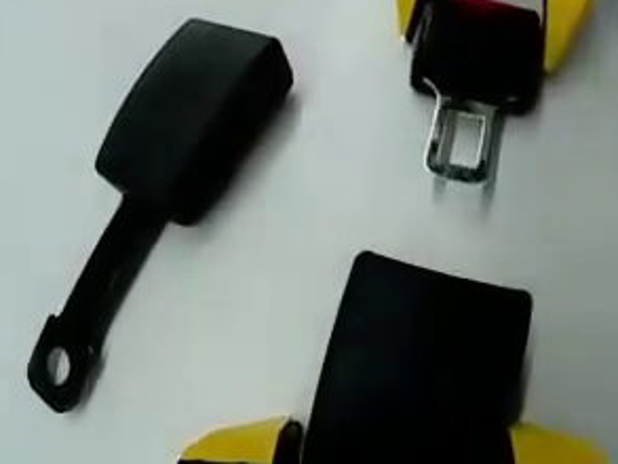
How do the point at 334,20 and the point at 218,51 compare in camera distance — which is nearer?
the point at 218,51

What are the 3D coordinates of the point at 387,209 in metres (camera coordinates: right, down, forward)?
(0.027, -0.008, 0.153)

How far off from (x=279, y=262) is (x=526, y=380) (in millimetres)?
90

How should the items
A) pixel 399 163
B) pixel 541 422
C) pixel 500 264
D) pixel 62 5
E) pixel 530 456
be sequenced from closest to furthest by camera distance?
pixel 530 456, pixel 541 422, pixel 500 264, pixel 399 163, pixel 62 5

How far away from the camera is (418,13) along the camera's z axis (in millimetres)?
171

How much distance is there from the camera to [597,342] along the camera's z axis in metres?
0.122

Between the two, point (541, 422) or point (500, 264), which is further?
point (500, 264)

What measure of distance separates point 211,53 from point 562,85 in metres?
0.146

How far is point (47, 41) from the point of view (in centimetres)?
23.8

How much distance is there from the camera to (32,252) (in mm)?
173

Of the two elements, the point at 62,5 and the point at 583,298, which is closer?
the point at 583,298

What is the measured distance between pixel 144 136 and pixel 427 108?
0.357 feet

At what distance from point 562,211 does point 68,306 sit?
0.187 meters

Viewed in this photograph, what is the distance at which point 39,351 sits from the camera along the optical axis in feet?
0.485

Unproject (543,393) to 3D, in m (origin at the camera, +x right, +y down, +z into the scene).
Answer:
(0.071, 0.052, 0.119)

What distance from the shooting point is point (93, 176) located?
0.598ft

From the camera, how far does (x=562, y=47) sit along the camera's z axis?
0.142m

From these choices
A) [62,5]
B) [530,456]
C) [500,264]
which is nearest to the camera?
[530,456]

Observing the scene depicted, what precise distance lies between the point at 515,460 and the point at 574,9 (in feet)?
0.514

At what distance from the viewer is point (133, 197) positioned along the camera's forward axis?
0.489 ft

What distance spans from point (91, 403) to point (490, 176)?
0.170 m

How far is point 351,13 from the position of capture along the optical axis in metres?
0.196

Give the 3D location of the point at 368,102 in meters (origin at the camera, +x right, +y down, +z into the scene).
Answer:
(0.023, -0.052, 0.173)
